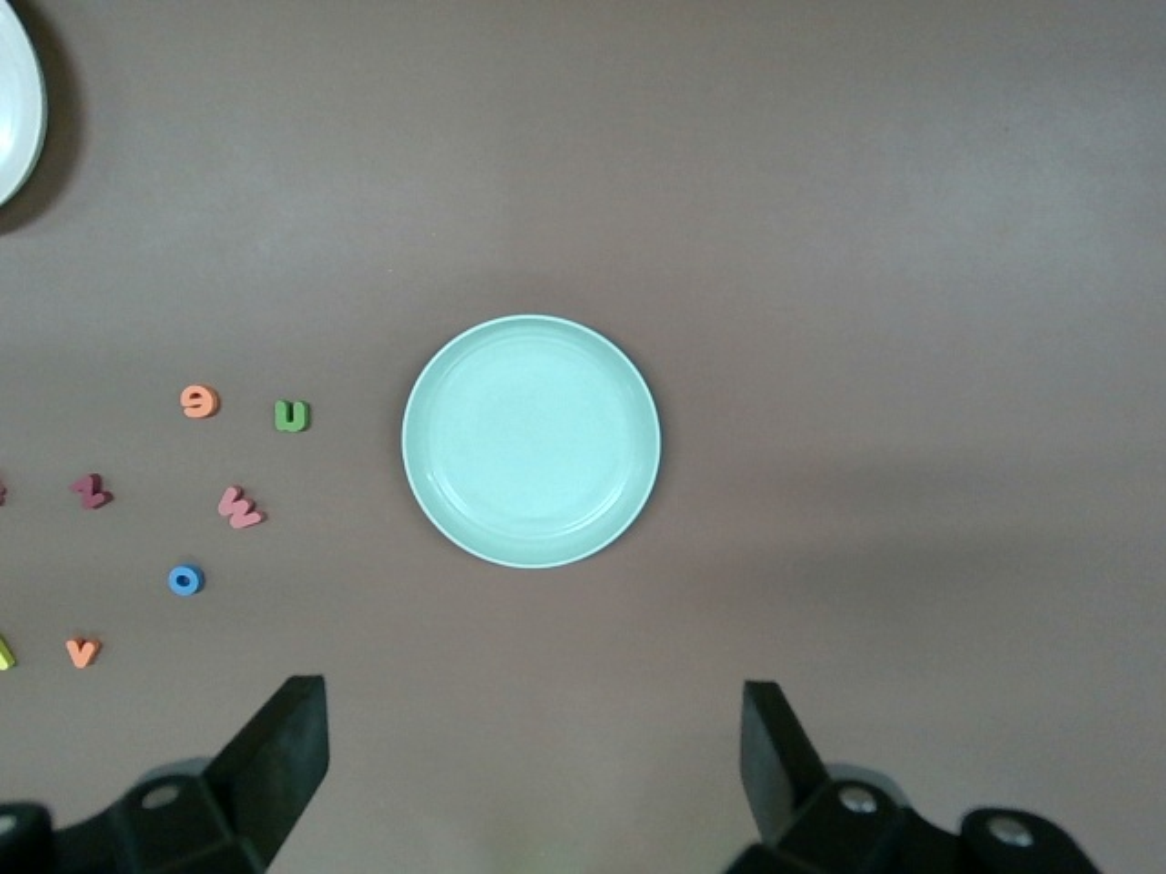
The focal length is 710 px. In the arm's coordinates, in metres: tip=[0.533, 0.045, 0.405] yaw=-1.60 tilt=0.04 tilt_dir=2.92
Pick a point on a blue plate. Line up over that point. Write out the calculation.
Blue plate: pixel (532, 423)
Where the gripper would land: (572, 436)
Offset right in the image ≈ -0.031 m
Offset up in the image ≈ 0.012 m
Image right, in the arm's axes = (cos(yaw), sin(yaw)) = (cos(-1.60), sin(-1.60)) = (-0.029, -1.000)
Image up, in the arm's axes = (-sin(yaw), cos(yaw)) = (1.000, -0.029)
Move = offset right × image right + offset up × image up = -0.031 × (-0.029, -1.000) + 0.012 × (1.000, -0.029) = (0.013, 0.031) m
Goal = tip + move = (0.533, 0.045) + (0.013, 0.031) = (0.546, 0.076) m
Length of the move = √(0.013² + 0.031²) = 0.034 m
Already lined up (within 0.02 m)? 0.034 ≥ 0.02, so no
